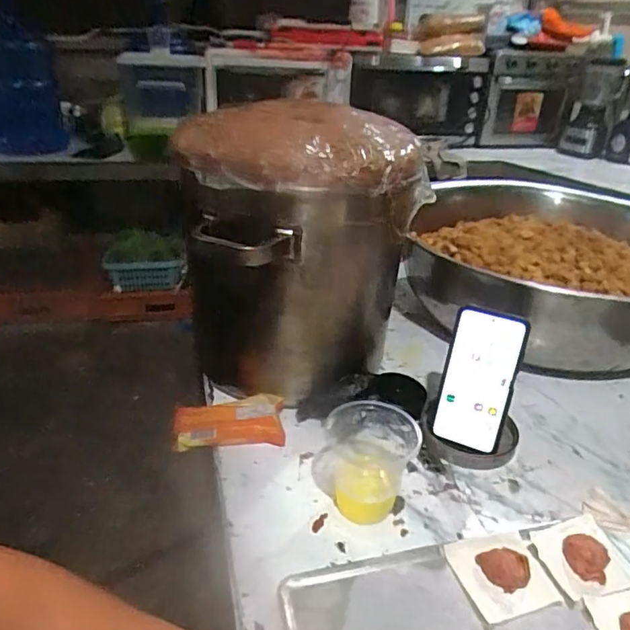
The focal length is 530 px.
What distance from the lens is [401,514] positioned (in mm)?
545

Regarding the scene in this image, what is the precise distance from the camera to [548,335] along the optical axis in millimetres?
757

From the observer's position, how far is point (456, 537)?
0.52 meters

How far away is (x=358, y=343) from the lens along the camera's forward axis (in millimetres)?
675

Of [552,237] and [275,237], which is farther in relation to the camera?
[552,237]

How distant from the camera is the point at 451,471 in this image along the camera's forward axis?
60.9 centimetres

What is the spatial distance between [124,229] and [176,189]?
0.464 feet

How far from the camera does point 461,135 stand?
8.558ft

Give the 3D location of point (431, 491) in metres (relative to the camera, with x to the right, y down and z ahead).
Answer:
(0.127, 0.192, 0.581)

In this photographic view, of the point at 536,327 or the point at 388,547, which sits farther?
the point at 536,327

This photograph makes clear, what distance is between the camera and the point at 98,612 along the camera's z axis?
318 millimetres

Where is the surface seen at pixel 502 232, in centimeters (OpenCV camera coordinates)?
(31.2, -13.8, 88.4)

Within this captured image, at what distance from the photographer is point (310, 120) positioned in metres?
0.56

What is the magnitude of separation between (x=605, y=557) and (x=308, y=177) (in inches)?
17.84

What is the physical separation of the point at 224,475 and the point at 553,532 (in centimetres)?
33.7

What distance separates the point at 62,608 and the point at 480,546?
36.0 centimetres

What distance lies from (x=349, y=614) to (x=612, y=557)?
25.4 cm

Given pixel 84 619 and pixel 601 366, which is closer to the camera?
pixel 84 619

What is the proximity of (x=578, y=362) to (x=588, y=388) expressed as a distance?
4.4cm

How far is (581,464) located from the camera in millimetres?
636

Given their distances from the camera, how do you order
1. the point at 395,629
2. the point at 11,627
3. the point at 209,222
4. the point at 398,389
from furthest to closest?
the point at 398,389, the point at 209,222, the point at 395,629, the point at 11,627

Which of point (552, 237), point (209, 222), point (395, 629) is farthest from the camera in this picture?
point (552, 237)

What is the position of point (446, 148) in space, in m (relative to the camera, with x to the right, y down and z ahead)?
(0.676, -0.853, 2.723)
